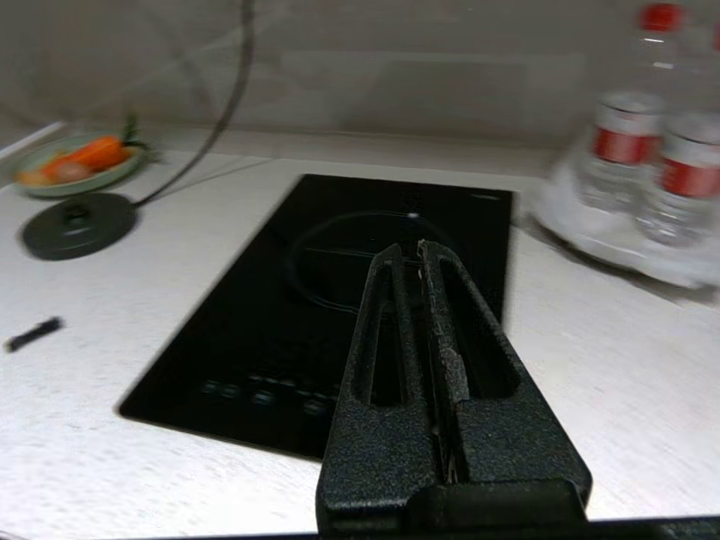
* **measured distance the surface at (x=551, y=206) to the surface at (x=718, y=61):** 8 in
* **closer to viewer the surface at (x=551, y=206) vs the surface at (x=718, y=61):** the surface at (x=718, y=61)
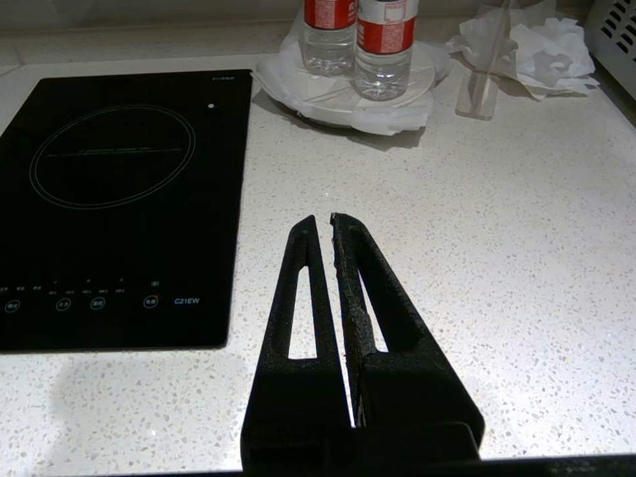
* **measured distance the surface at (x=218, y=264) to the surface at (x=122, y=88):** 14 in
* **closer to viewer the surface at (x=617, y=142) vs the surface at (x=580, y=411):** the surface at (x=580, y=411)
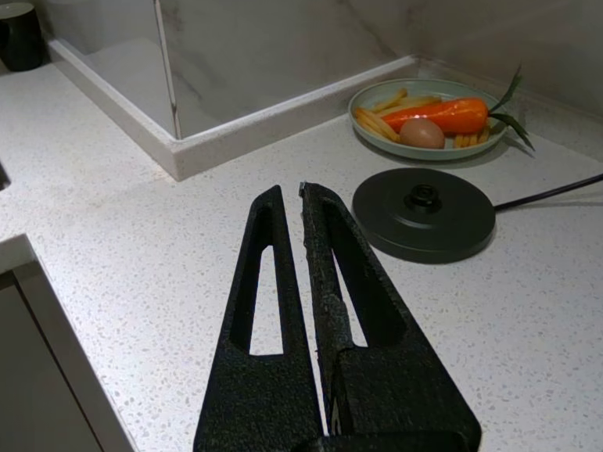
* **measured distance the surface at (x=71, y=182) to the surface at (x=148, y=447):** 14 in
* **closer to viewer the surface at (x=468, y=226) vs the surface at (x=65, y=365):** the surface at (x=468, y=226)
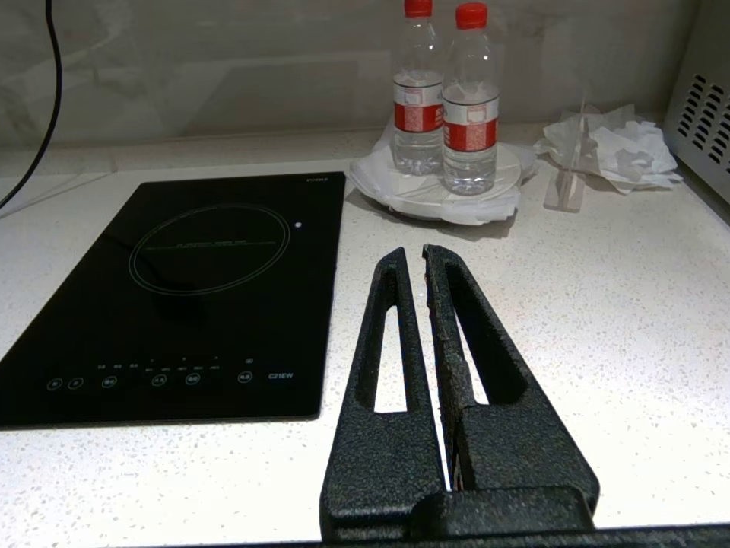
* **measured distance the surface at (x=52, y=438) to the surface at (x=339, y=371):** 9 in
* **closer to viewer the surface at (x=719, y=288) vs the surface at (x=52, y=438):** the surface at (x=52, y=438)
